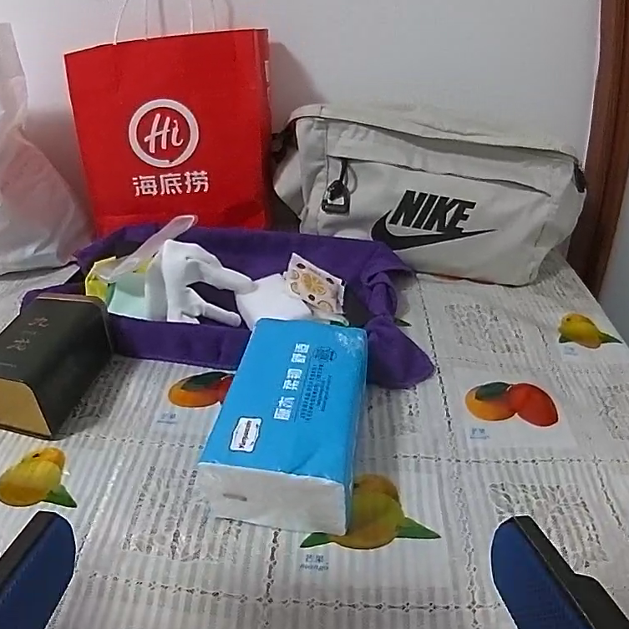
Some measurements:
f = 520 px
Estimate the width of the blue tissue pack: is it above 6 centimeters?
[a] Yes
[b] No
a
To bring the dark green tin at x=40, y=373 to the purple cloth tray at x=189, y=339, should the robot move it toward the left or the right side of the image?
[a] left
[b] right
b
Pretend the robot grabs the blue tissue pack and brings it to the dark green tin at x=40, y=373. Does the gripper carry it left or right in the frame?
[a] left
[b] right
a
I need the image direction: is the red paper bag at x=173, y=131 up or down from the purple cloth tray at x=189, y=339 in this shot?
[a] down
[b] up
b
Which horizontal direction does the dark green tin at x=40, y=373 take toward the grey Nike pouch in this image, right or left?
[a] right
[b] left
a
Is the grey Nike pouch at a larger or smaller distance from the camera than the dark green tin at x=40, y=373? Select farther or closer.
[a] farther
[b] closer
a
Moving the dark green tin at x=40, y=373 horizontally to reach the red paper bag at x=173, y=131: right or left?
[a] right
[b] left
a
